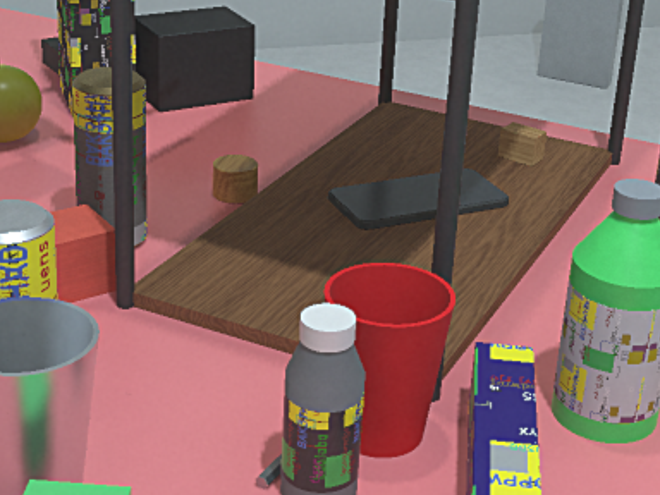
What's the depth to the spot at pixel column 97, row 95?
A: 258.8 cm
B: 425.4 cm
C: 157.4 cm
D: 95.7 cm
D

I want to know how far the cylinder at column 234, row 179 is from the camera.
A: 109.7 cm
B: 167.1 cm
A

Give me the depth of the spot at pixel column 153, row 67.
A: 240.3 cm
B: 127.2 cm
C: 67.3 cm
B

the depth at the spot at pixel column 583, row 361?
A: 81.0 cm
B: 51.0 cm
A

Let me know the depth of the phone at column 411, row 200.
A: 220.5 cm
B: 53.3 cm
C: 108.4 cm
C

